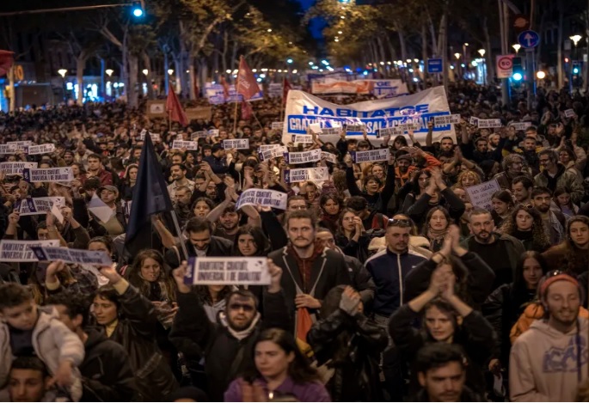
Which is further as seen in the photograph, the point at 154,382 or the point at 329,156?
the point at 329,156

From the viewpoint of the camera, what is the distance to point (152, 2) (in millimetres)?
49625

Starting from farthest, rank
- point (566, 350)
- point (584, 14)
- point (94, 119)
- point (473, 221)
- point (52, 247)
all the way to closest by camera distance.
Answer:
point (584, 14), point (94, 119), point (473, 221), point (52, 247), point (566, 350)

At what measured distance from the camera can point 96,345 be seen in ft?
20.6

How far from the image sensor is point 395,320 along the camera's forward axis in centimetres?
627

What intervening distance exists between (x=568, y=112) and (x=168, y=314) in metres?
16.8

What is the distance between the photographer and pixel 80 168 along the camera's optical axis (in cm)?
1611

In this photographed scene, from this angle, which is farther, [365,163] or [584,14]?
[584,14]

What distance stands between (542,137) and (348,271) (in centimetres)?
1446

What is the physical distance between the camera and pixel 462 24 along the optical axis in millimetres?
59656

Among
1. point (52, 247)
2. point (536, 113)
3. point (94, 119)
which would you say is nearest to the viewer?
point (52, 247)

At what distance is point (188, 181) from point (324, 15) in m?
49.4

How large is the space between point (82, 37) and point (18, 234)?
65.1m

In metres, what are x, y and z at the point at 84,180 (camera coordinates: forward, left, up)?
(13.90, 2.72, 0.27)

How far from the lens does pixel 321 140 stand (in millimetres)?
21562

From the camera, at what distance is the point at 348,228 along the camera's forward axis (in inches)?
377

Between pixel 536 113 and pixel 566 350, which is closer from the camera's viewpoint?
pixel 566 350

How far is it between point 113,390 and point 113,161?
1159 centimetres

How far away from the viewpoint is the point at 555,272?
264 inches

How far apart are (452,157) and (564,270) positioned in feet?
24.1

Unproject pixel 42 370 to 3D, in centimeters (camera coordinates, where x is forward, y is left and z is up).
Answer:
(594, 139, -94)

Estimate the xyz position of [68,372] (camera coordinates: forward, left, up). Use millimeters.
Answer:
(5680, 1198, -906)

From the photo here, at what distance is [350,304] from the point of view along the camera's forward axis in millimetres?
6348
